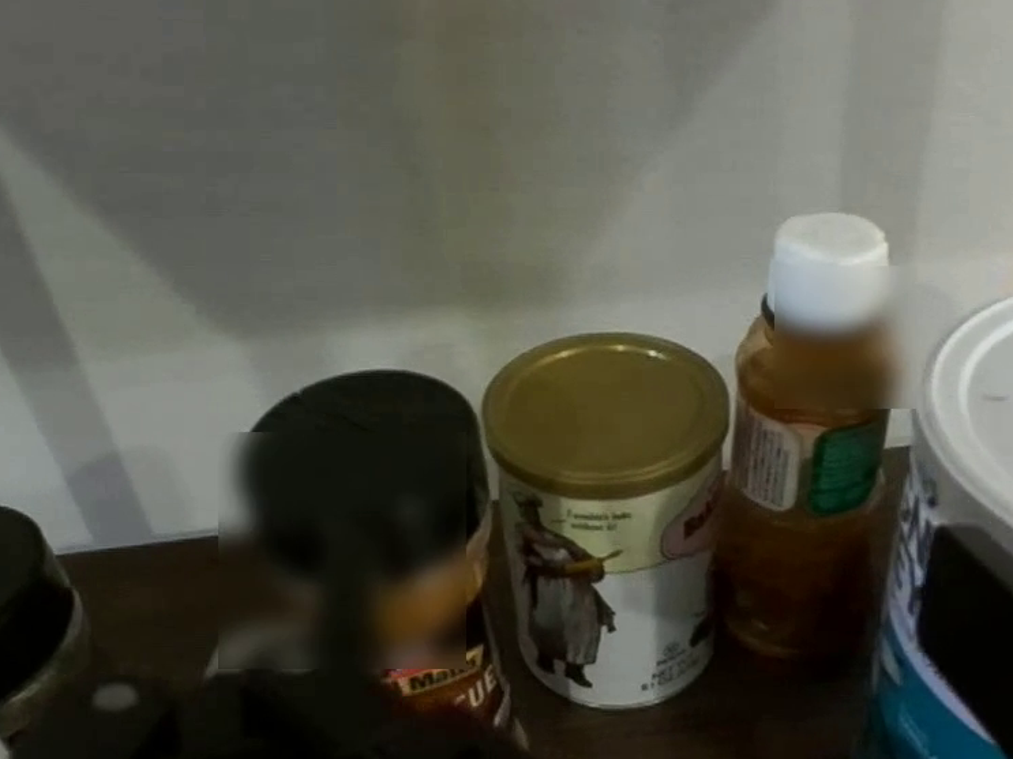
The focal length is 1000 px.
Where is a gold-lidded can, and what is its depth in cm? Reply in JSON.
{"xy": [604, 410], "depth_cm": 28.3}
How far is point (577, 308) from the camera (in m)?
0.48
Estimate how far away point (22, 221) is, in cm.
44.1
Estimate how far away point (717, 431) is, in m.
0.27
